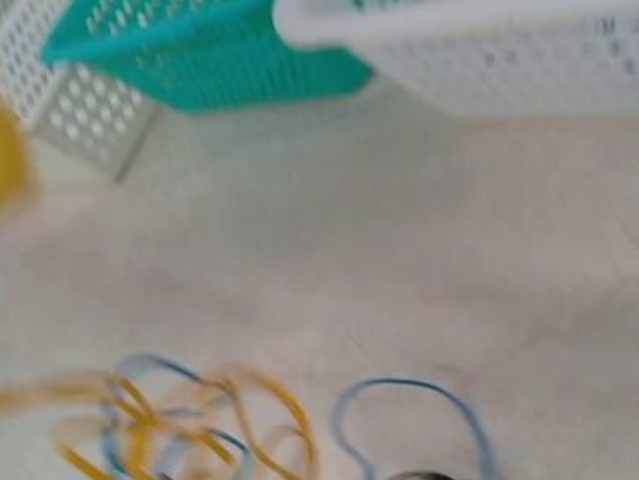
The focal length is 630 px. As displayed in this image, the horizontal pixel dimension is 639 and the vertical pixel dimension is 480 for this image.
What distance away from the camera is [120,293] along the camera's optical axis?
1.470 feet

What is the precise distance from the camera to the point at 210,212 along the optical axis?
1.429 ft

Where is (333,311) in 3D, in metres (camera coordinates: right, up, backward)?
(0.008, -0.037, -0.322)

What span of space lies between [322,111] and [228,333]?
15.9cm

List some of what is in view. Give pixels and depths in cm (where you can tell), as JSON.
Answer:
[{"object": "white basket", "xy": [623, 21]}, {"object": "desk", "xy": [527, 269], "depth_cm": 26.8}]

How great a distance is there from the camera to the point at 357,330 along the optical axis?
0.30m

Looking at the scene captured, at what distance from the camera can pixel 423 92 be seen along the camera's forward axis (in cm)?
30.7

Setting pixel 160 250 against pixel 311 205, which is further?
pixel 160 250

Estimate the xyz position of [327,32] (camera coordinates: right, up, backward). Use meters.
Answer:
(0.004, 0.083, -0.259)

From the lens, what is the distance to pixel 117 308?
44.1 cm

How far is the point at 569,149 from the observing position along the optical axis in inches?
11.33

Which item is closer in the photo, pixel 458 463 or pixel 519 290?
pixel 458 463

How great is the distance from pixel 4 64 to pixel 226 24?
456mm

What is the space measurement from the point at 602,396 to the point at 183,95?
363 mm

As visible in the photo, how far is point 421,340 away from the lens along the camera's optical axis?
0.28 meters

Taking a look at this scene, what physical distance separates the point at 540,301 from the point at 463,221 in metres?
0.06

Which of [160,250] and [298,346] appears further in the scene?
[160,250]

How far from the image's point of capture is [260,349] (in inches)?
13.30
